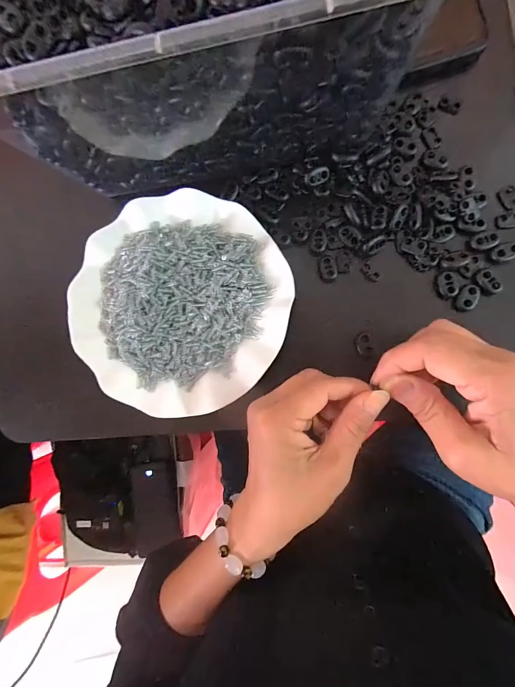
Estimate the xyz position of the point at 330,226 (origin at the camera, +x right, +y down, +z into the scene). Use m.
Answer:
(0.061, -0.098, 0.271)

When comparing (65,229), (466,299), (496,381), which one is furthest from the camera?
(65,229)

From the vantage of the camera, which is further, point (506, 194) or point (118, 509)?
point (118, 509)

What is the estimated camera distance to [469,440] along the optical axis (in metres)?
0.18

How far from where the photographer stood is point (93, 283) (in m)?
0.28

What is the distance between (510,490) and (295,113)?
0.26 m

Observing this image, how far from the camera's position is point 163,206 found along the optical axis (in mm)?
276

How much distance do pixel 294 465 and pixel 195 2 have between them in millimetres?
247

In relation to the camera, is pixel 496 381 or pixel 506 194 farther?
pixel 506 194

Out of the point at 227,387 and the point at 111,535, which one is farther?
the point at 111,535

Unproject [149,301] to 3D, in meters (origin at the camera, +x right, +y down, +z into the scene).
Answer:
(-0.087, -0.034, 0.260)

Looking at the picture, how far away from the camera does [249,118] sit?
0.710ft

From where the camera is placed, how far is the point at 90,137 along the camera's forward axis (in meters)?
0.22

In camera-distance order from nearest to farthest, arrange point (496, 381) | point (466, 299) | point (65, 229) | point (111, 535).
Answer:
point (496, 381), point (466, 299), point (65, 229), point (111, 535)

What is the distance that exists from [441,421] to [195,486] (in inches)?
20.34

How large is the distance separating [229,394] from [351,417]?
0.10 metres

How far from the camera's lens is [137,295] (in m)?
0.26

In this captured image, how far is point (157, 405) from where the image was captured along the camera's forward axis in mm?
266

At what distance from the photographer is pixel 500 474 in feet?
0.57

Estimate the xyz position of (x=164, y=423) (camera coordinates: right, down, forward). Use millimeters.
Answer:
(-172, 147, 595)

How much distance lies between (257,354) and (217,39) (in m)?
0.19

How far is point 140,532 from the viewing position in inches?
22.08

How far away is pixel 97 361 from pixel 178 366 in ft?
0.23
